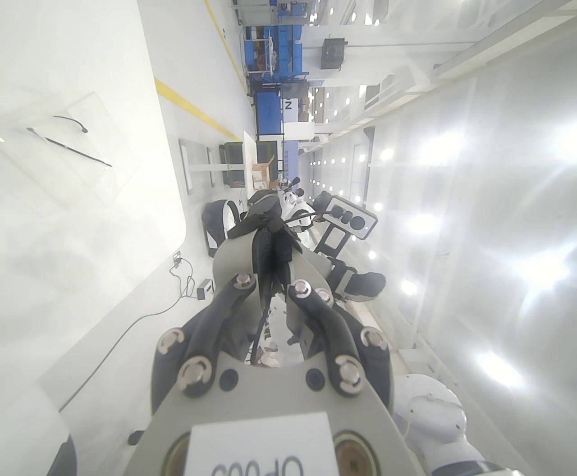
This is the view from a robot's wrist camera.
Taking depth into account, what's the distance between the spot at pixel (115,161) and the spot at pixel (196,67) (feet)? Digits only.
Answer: 8.8
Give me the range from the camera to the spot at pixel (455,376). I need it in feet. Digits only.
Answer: 12.2
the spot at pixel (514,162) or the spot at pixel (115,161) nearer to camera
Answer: spot at pixel (115,161)
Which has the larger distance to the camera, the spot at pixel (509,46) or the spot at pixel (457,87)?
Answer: spot at pixel (457,87)
